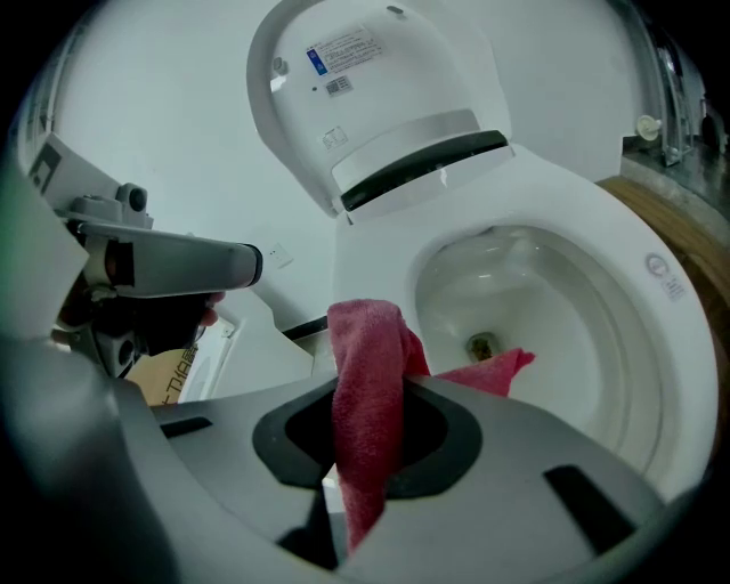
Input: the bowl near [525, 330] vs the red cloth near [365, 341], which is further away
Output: The bowl, by depth.
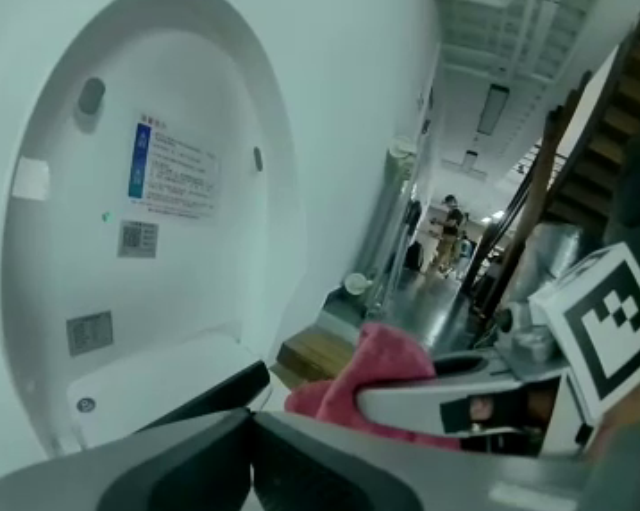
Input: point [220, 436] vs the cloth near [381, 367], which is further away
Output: The cloth near [381, 367], by depth.
